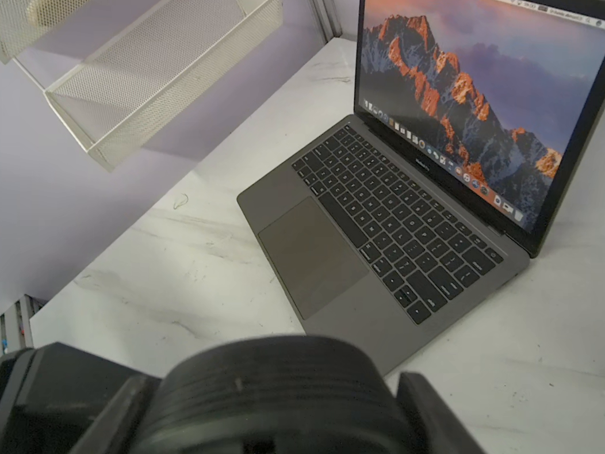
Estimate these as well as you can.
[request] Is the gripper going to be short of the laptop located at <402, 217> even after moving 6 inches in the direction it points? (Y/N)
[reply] Y
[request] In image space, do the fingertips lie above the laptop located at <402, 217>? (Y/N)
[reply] N.
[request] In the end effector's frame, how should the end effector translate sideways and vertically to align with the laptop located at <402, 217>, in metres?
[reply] The gripper should go 0.145 metres to the right and 0.146 metres down.
